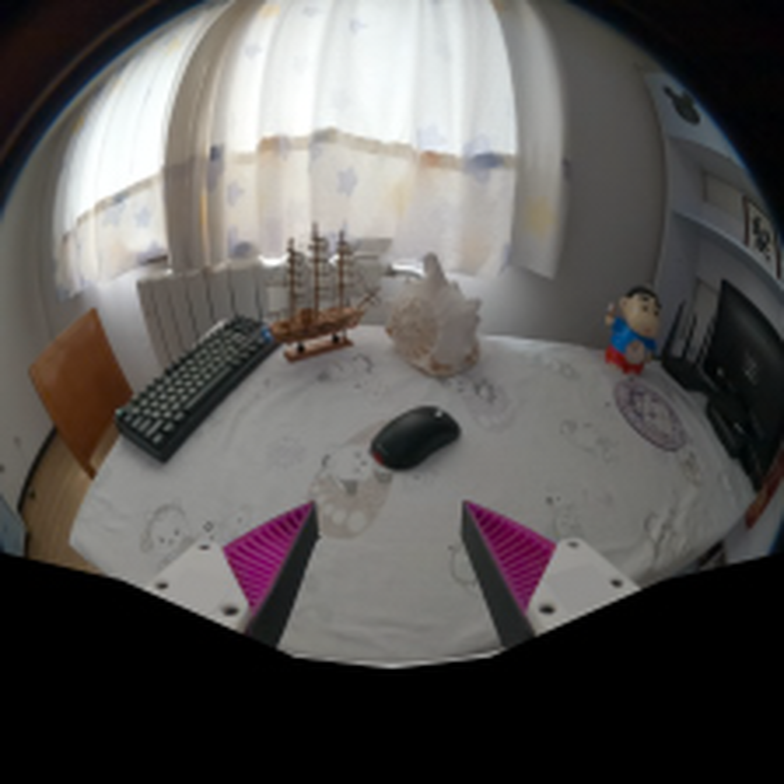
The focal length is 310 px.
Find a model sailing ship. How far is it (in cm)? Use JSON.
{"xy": [323, 295], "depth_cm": 49.6}
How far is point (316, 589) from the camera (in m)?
0.234
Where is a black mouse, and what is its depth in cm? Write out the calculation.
Position in the image: (414, 435)
Endpoints: (400, 417), (425, 455)
Span in the image = √((425 - 400)² + (455 - 417)²) = 45 px
Real span ≈ 5.6 cm
Depth = focal length · real span / span in the image = 310 · 5.6 / 45 = 38.6 cm
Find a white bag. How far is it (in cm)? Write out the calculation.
Position in the image: (428, 323)
Endpoints: (400, 355), (464, 295)
Span in the image = √((464 - 400)² + (355 - 295)²) = 88 px
Real span ≈ 15.6 cm
Depth = focal length · real span / span in the image = 310 · 15.6 / 88 = 55.0 cm
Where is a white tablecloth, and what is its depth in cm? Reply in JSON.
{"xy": [386, 579], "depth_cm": 24.9}
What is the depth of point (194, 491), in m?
0.294
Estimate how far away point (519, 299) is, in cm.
85.9
